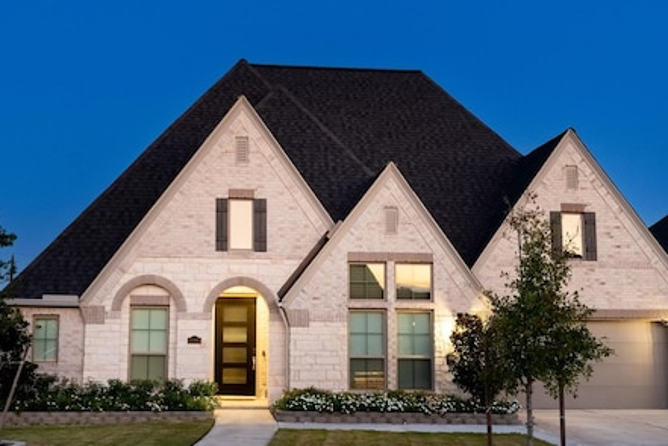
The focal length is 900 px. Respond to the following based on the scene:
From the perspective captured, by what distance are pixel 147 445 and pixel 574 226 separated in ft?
47.3

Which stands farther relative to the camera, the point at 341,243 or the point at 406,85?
the point at 406,85

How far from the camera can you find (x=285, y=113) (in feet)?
94.4

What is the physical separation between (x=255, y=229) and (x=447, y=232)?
5718mm

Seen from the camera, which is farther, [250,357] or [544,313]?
[250,357]

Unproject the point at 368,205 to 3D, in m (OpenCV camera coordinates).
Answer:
(0.94, -0.47, 24.15)

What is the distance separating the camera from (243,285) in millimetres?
24109

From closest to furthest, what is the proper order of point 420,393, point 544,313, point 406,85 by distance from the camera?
1. point 544,313
2. point 420,393
3. point 406,85

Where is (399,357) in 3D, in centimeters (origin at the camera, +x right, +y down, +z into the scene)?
(170, 350, 2337)

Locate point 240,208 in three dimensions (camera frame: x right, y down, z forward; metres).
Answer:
(-2.59, -0.40, 24.72)

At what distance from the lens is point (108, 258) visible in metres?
24.6

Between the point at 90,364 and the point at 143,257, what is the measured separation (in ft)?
10.2

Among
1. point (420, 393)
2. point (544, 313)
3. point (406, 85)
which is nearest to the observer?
point (544, 313)

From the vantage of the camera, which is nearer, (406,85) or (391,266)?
(391,266)

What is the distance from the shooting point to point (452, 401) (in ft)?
70.4

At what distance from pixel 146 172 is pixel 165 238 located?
3.47 metres

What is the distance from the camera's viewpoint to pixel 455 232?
85.9 ft

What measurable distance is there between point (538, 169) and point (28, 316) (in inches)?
577

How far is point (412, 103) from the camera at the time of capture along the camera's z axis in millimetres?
31341

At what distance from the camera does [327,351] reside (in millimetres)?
23157

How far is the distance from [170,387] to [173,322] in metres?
2.29

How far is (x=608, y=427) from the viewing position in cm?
2051

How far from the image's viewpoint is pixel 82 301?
23274 mm
